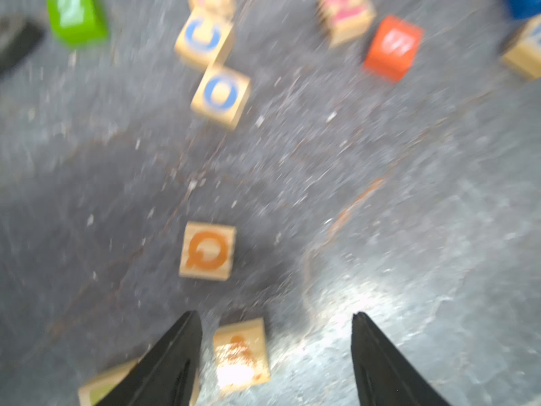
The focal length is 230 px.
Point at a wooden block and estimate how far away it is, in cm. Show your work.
Position in the image: (240, 340)
Edge pixels: (216, 358), (267, 352)
Apparent span = sqrt((267 - 216)^2 + (358 - 352)^2) = 51 px
Physical span: about 3.0 cm
Depth = focal length * physical span / apparent span = 230 * 3.0 / 51 = 13.5 cm
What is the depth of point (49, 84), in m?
0.164
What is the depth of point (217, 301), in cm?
15.0
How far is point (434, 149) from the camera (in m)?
0.167
